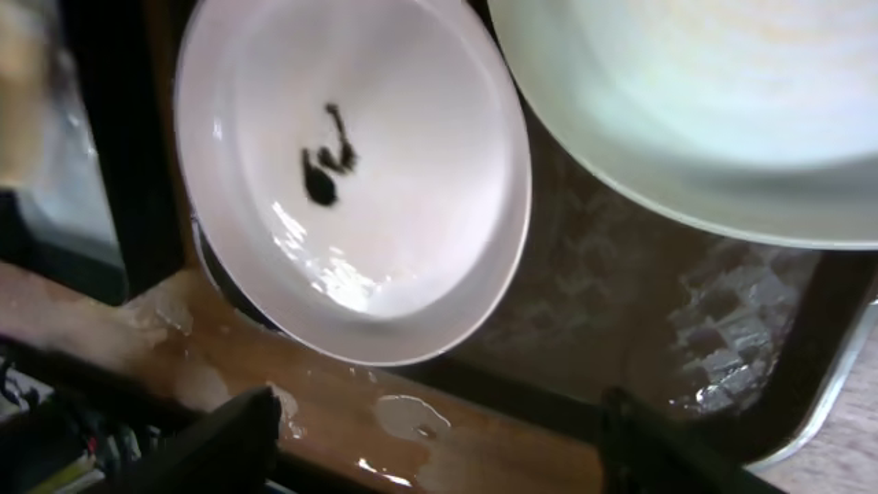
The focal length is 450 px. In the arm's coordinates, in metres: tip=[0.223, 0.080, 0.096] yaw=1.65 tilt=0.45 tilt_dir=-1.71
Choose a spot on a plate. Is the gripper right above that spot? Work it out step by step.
Plate: pixel (351, 136)
Where the gripper would land: (543, 254)
Gap right in the image ≈ -0.093 m
Gap up in the image ≈ 0.043 m
Image right, in the arm's axes = (cos(yaw), sin(yaw)) = (cos(1.65), sin(1.65)) = (-0.079, 0.997)
Image up, in the arm's axes = (-sin(yaw), cos(yaw)) = (-0.997, -0.079)
Move = gap right × image right + gap up × image up = -0.093 × (-0.079, 0.997) + 0.043 × (-0.997, -0.079) = (-0.036, -0.096) m
New position = tip + move = (0.223, 0.080) + (-0.036, -0.096) = (0.187, -0.016) m
Length of the move = √((-0.036)² + (-0.096)²) = 0.103 m
Lined up (within 0.02 m)? 0.103 ≥ 0.02, so no
